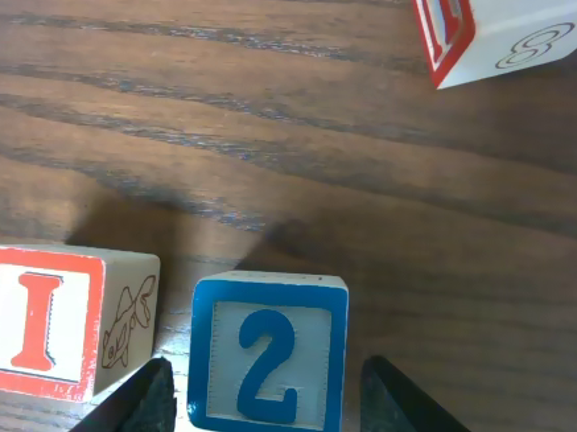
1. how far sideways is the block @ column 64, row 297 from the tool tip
left by 0.040 m
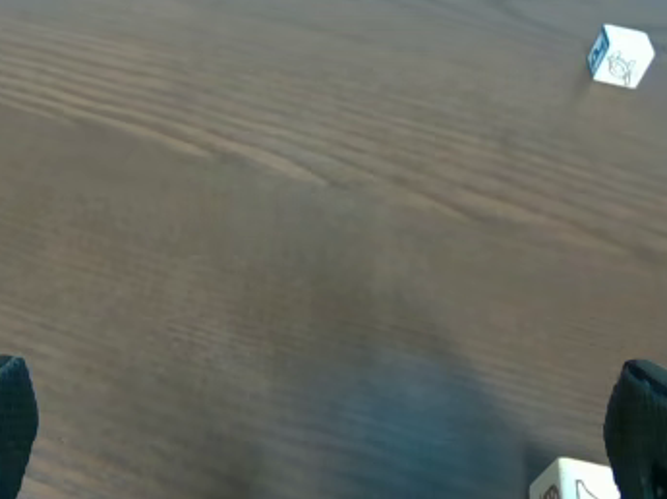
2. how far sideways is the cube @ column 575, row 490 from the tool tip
right by 0.084 m
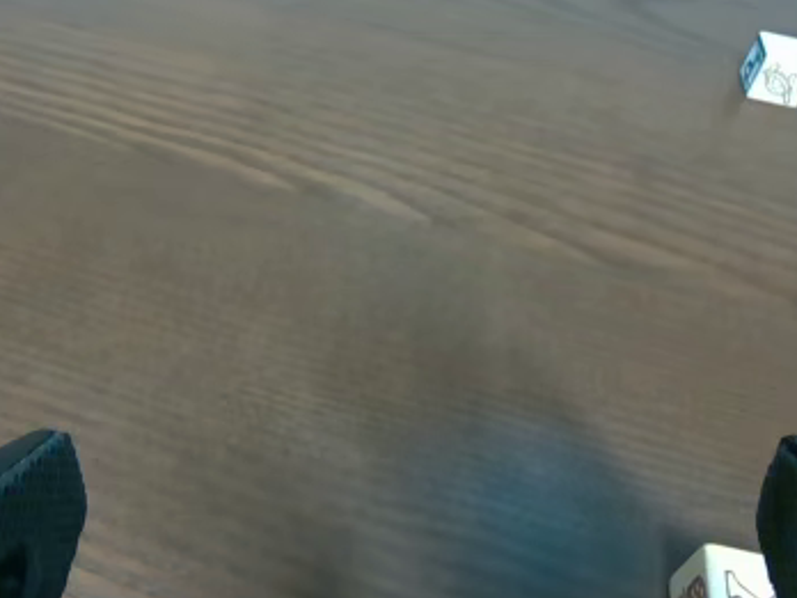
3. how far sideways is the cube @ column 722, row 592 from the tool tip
right by 0.083 m
